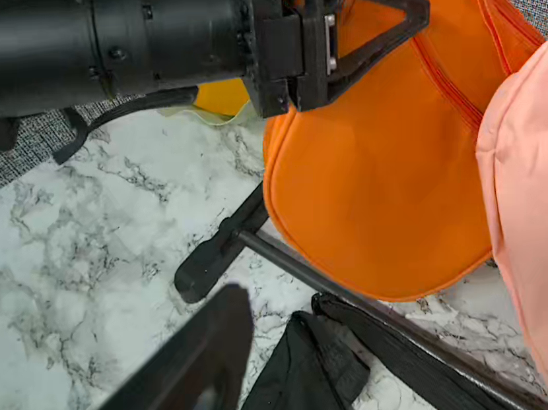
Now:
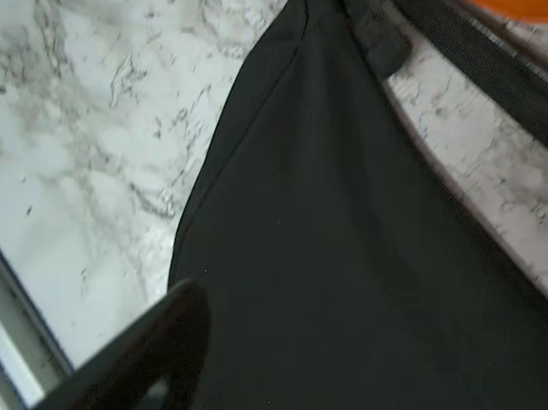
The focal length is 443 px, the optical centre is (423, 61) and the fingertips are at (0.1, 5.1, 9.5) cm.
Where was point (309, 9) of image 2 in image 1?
[291, 352]
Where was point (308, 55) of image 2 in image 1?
[291, 392]
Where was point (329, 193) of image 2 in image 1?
out of view
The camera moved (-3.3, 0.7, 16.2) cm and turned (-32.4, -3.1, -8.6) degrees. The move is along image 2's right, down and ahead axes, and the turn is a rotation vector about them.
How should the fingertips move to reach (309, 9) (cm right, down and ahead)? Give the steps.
Match in image 1: (291, 352)
Lens distortion: small, but non-square pixels can throw off triangulation
Estimated depth ~ 27.8 cm
Right of the camera ~ -7.2 cm
Down from the camera ~ -3.1 cm
From the fingertips = (right, down, depth) - fingertips = (-7.2, -3.1, 27.8) - (0.1, 5.1, 9.5) = (-7.3, -8.2, 18.3) cm
Between the fingers? no
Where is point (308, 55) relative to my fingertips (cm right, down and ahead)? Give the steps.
Match in image 1: (291, 392)
Lens distortion: small, but non-square pixels can throw off triangulation
Estimated depth ~ 26.8 cm
Right of the camera = (x - centre x) * depth / focal length = (308 - 423) * 26.8 / 443 = -7.0 cm
Down from the camera = (y - centre y) * depth / focal length = (55 - 61) * 26.8 / 443 = -0.4 cm
From the fingertips = (right, down, depth) - fingertips = (-7.0, -0.4, 26.8) - (0.1, 5.1, 9.5) = (-7.1, -5.5, 17.3) cm
Between the fingers? no
